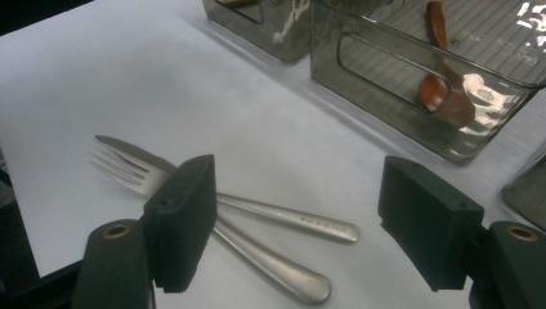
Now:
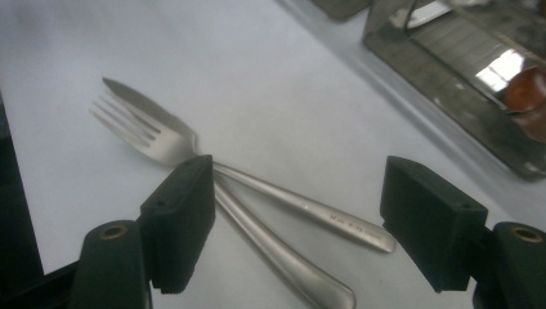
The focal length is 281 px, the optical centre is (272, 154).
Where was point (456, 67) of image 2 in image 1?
[389, 86]
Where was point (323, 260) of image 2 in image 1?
[299, 257]
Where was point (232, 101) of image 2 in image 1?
[208, 138]
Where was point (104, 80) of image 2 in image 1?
[97, 137]
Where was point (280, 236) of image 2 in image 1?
[259, 242]
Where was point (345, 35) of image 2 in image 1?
[297, 74]
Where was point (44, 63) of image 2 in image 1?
[44, 130]
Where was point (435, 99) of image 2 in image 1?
[376, 113]
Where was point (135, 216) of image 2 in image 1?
hidden
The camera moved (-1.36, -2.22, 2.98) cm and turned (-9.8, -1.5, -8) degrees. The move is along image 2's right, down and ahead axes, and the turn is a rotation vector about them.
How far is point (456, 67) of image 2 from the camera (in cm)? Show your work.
Match in image 1: (389, 86)
Lens distortion: small
Without the rotation = (389, 86) rotated by (9.8, 1.5, 8) degrees = (417, 51)
Shift in x = 417 - 456 = -39 px
Pixels from centre = 417 - 272 = 145 px
Depth = (focal length * move right - pixels from centre * move ahead) / shift = (281 * (-1.36) - 145 * 2.98) / (-39) = (-382.16 - 432.1) / (-39) = -814.26 / (-39) = 20.9 cm
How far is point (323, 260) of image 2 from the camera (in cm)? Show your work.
Match in image 1: (299, 257)
Lens distortion: small
Without the rotation = (299, 257) rotated by (9.8, 1.5, 8) degrees = (294, 209)
Shift in y = 209 - 260 = -51 px
Pixels from centre = 209 - 154 = 55 px
Depth = (focal length * move down - pixels from centre * move ahead) / shift = (281 * (-2.22) - 55 * 2.98) / (-51) = (-623.82 - 163.9) / (-51) = -787.72 / (-51) = 15.4 cm
